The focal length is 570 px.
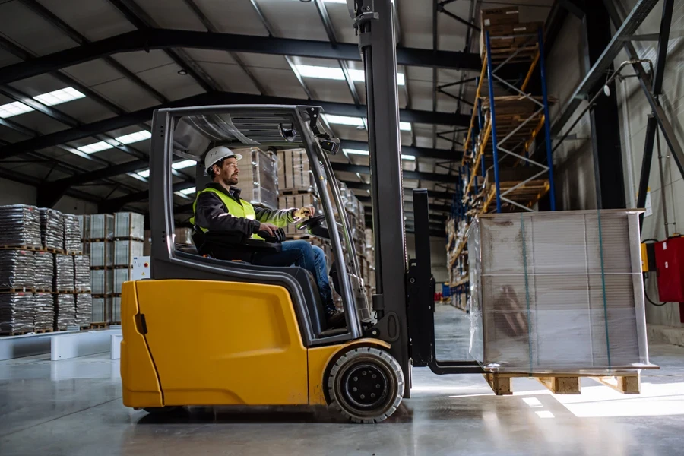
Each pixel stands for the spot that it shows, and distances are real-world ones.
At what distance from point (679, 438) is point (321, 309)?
184 centimetres

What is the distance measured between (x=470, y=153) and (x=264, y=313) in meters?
11.9

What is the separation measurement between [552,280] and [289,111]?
5.61ft

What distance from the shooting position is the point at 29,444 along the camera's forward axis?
2.84 m

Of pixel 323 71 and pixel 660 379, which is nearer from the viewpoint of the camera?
pixel 660 379

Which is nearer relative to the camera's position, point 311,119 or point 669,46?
point 311,119

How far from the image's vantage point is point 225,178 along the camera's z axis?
3.55 m

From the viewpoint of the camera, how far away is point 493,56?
963 cm

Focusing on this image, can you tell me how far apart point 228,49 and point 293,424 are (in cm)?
883

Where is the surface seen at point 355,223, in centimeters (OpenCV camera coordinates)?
(31, -12, 1342)

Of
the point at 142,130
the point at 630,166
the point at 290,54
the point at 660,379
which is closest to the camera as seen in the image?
the point at 660,379

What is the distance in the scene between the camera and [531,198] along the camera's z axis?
10.0 metres

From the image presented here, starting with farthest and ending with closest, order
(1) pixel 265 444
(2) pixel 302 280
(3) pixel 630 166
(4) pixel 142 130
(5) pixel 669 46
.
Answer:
(4) pixel 142 130 → (3) pixel 630 166 → (5) pixel 669 46 → (2) pixel 302 280 → (1) pixel 265 444

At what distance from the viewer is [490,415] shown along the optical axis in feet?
10.5

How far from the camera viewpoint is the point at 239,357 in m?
3.09

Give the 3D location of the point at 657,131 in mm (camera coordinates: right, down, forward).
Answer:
(3673, -1130, 6668)

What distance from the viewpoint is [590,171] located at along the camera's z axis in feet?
28.9

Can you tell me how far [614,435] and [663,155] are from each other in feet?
16.1

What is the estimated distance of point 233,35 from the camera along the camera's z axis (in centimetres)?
1052

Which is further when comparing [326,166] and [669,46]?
[669,46]

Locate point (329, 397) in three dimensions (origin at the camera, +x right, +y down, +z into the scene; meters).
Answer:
(-0.07, 0.90, 3.03)

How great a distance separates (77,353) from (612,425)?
7.46m

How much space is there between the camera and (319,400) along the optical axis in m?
3.06
